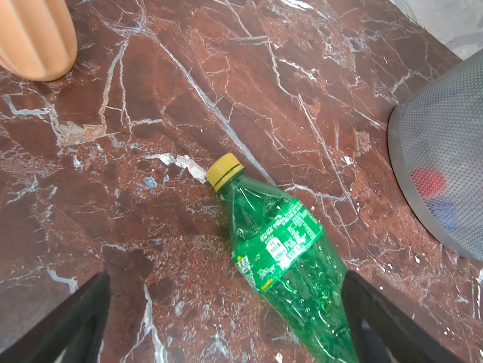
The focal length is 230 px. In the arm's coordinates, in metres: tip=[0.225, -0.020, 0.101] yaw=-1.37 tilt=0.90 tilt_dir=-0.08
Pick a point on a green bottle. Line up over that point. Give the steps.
Green bottle: at (287, 260)
Spot straight below the gripper: (181, 273)
Error right in the image ≈ 0.070 m
Error up in the image ≈ 0.008 m
Image right, in the arm's axes = (cos(yaw), sin(yaw)) = (cos(-1.37), sin(-1.37)) = (0.199, -0.980)
Image up, in the arm's axes = (-sin(yaw), cos(yaw)) = (0.980, 0.199)
Move = error right × image right + error up × image up = 0.070 × (0.199, -0.980) + 0.008 × (0.980, 0.199) = (0.022, -0.067) m
Target = tip + move = (0.225, -0.020) + (0.022, -0.067) = (0.247, -0.087) m
Length of the move = √(0.022² + (-0.067)²) = 0.071 m
Lined up before the move (within 0.02 m)? 0.071 ≥ 0.02, so no
